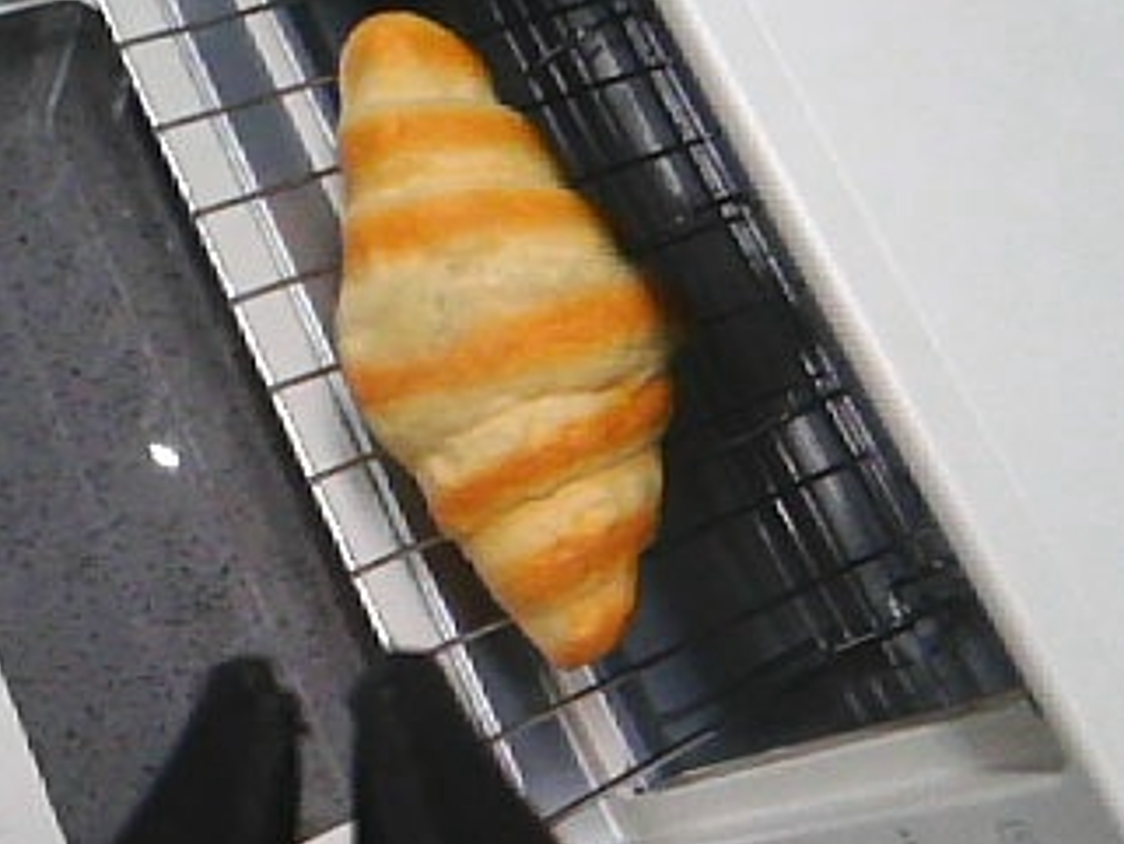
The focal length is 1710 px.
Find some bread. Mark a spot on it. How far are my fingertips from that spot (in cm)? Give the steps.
Where the fingertips would meet: at (356, 786), depth ~ 11.7 cm
Bread: at (509, 341), depth ~ 36.3 cm
Forward = object depth - fingertip depth = 36.3 - 11.7 = 24.6 cm
Right of the fingertips ~ 3.4 cm
Down from the fingertips ~ -2.7 cm
Distance = sqrt(forward**2 + right**2 + down**2) = sqrt(24.6**2 + 3.4**2 + (-2.7)**2) = 25.0 cm
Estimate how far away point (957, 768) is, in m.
0.31
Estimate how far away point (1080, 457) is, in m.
0.30
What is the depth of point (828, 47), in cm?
31.0
